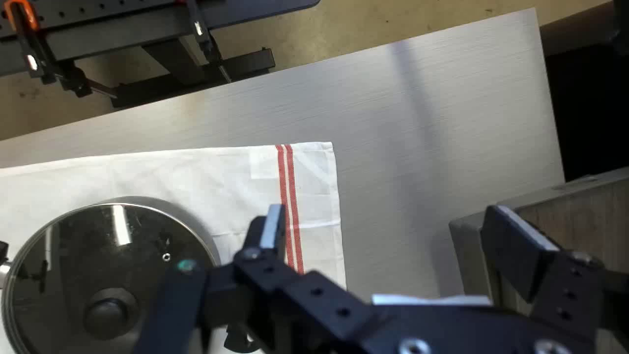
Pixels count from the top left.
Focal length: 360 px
The real-world distance between point (253, 249) and point (426, 37) is approximately 0.592 m.
The real-world distance between point (222, 157) and point (300, 281) is approximately 0.489 m.
The real-world distance between point (289, 278) and point (289, 145) is approximately 0.485 m.
From the viewpoint of this photo, point (253, 249) is 0.117 m away.
